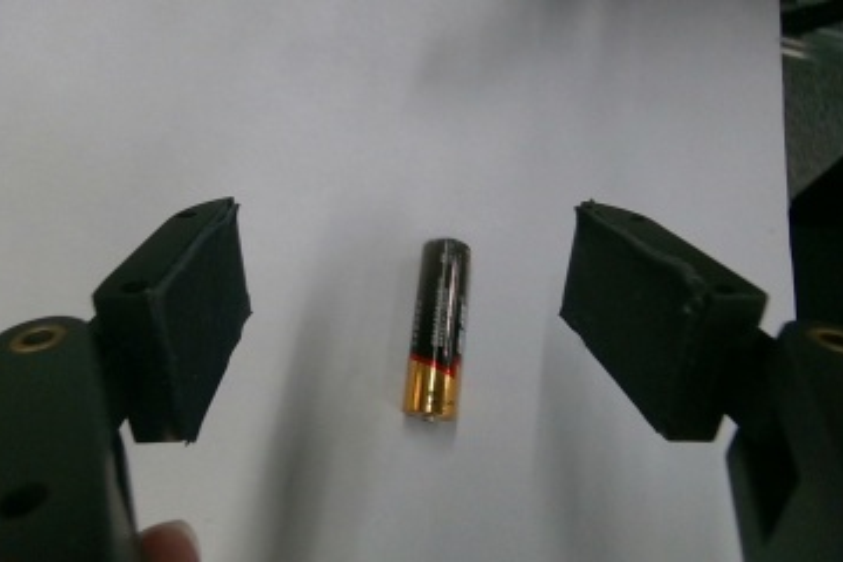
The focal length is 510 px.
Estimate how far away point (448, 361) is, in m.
0.133
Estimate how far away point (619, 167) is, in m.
0.173
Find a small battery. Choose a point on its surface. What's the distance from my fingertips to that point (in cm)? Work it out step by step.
Where the fingertips would meet: pixel (398, 259), depth ≈ 10.8 cm
Small battery: pixel (439, 329), depth ≈ 13.4 cm
Ahead = object depth - fingertip depth = 13.4 - 10.8 = 2.6 cm
Right of the fingertips ≈ 1.2 cm
Down from the fingertips ≈ 1.7 cm
Straight-line distance = √(ahead² + right² + down²) = √(2.6² + 1.2² + 1.7²) = 3.3 cm
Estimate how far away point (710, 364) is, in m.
0.080
